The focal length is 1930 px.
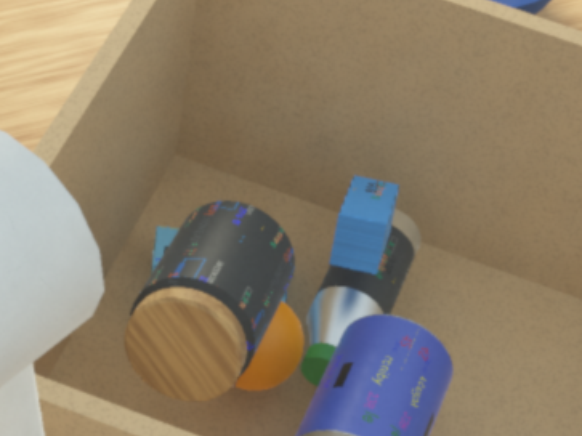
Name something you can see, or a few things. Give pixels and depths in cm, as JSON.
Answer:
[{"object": "jar", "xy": [209, 302], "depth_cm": 108.5}, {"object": "can", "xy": [374, 409], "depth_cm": 113.6}]

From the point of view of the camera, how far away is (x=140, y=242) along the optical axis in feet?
4.350

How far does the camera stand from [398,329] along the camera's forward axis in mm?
1184

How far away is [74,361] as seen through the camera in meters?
1.250

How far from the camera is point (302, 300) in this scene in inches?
51.61

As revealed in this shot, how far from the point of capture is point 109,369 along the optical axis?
49.21 inches

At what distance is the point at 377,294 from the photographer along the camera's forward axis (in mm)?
1263

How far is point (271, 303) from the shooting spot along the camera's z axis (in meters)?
1.137

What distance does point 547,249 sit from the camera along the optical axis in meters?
1.324

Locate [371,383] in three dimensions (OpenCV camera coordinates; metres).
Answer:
(0.048, 0.099, 1.150)

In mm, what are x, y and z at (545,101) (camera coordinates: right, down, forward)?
(162, -74, 1234)
